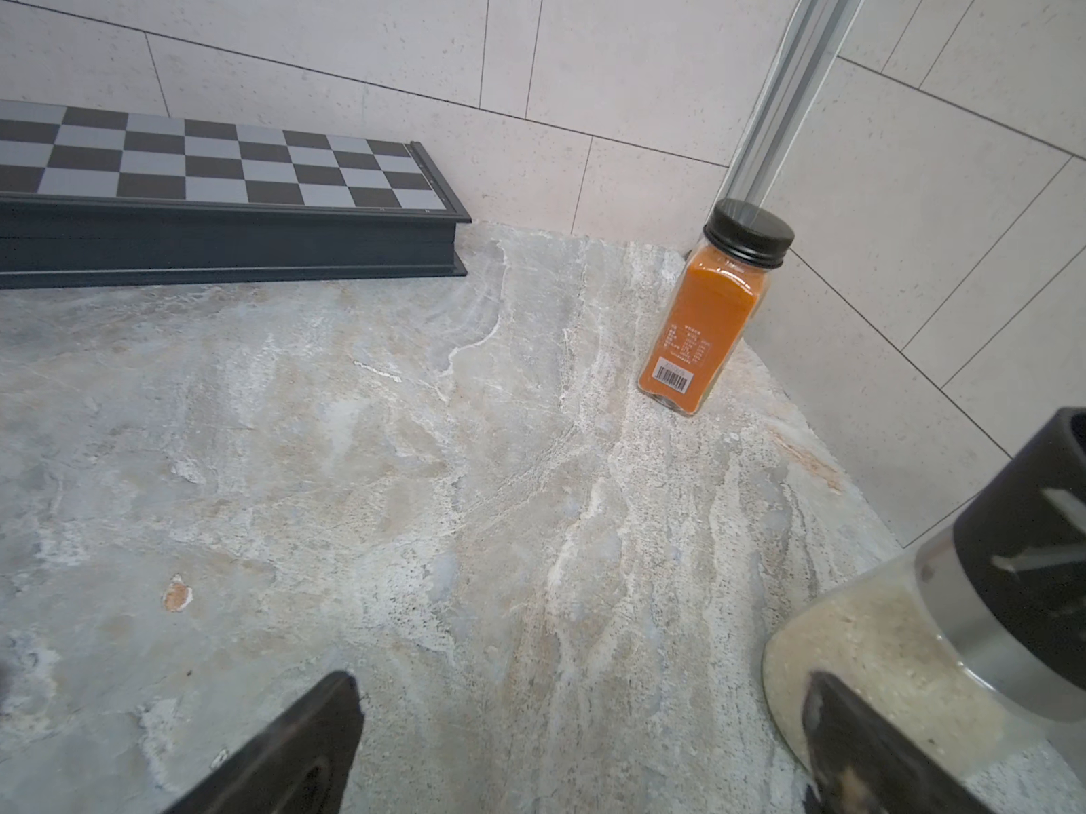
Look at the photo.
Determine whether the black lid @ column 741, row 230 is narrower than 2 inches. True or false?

True

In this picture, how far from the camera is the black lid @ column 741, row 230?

8.8 inches

